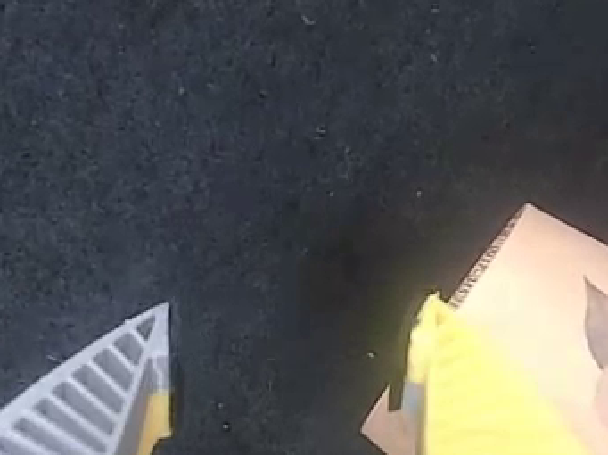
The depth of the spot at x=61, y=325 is one hundred sixty-nine millimetres.
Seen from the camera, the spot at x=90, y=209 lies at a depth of one hundred sixty-six millimetres.
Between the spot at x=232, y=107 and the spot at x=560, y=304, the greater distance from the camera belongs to the spot at x=232, y=107.
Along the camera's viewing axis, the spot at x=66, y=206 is one hundred sixty-six millimetres out.
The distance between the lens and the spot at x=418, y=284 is one hundred seventy-seven millimetres.
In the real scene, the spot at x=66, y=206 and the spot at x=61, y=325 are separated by twenty-five millimetres, point to point.
